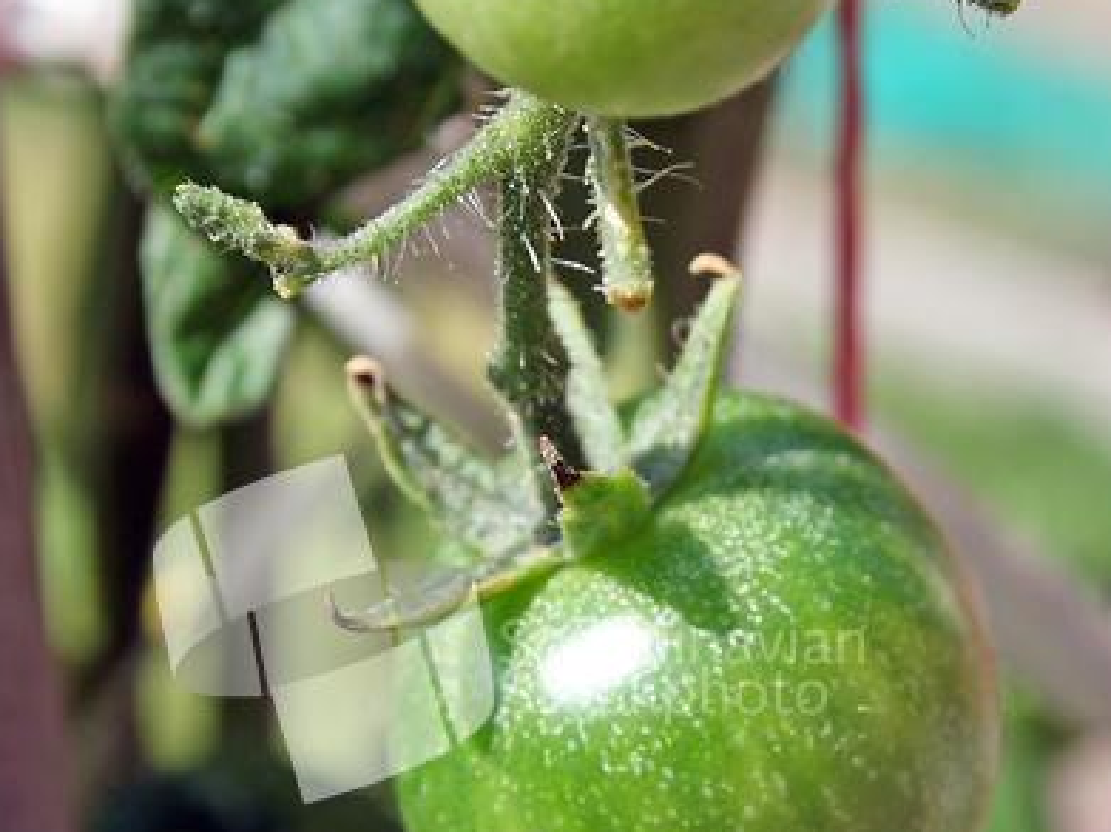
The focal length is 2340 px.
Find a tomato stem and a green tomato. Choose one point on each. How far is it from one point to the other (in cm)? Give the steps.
Tomato stem: pixel (393, 222), depth ≈ 14.0 cm
Green tomato: pixel (720, 739), depth ≈ 16.5 cm
Offset across the image ≈ 3.9 cm
Depth offset = 16.5 - 14.0 = 2.5 cm
Total distance = √(offset across the image² + depth offset²) = √(3.9² + 2.5²) = 4.6 cm
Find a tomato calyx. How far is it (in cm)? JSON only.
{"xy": [510, 486], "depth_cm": 18.2}
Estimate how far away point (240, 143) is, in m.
0.19
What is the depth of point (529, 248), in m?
0.15
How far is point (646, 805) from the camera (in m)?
0.17
